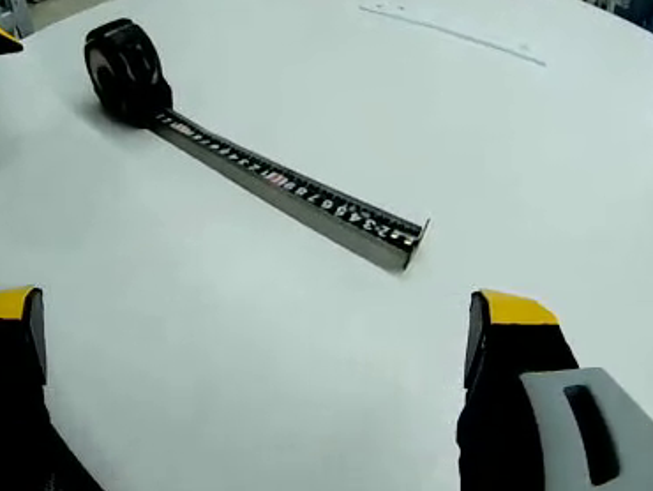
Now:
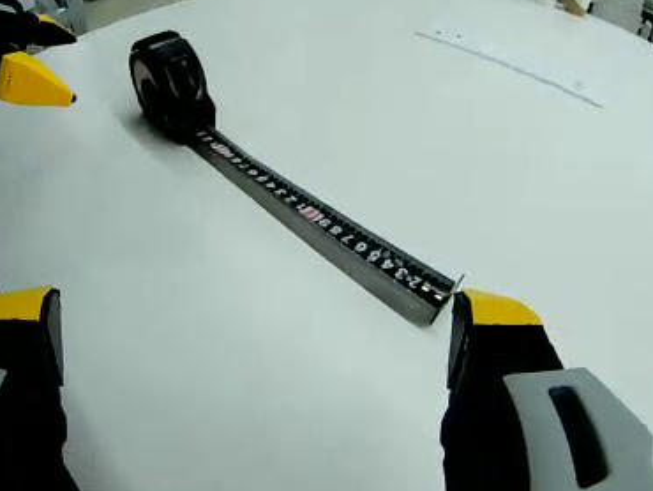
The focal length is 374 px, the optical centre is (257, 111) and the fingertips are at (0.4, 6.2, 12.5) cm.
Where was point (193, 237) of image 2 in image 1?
[162, 213]
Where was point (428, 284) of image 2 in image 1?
[396, 231]
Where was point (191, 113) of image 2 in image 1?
[148, 97]
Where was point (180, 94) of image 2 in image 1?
[137, 78]
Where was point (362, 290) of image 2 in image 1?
[331, 243]
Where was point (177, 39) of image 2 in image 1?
[130, 26]
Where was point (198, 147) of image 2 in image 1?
[158, 129]
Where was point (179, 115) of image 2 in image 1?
[136, 100]
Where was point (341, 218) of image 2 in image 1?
[305, 179]
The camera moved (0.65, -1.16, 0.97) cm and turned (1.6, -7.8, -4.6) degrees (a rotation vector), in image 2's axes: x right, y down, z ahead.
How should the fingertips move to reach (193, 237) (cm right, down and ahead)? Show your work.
Same point in image 1: (162, 213)
Lens distortion: too large to triangulate
Depth by eye ≈ 23.0 cm
Right of the camera ≈ -4.1 cm
Down from the camera ≈ 8.1 cm
Offset = (right, down, depth) − fingertips = (-4.1, 8.1, 23.0) − (0.4, 6.2, 12.5) = (-4.5, 1.9, 10.5) cm
Would the fingertips close on that exact spot? no
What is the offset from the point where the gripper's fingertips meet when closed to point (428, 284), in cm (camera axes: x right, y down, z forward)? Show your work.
Same point in image 1: (396, 231)
Lens distortion: too large to triangulate
Depth by eye ≈ 17.1 cm
Right of the camera ≈ 9.2 cm
Down from the camera ≈ 9.3 cm
Offset = (right, down, depth) − fingertips = (9.2, 9.3, 17.1) − (0.4, 6.2, 12.5) = (8.8, 3.1, 4.6) cm
Would the fingertips close on that exact spot? no
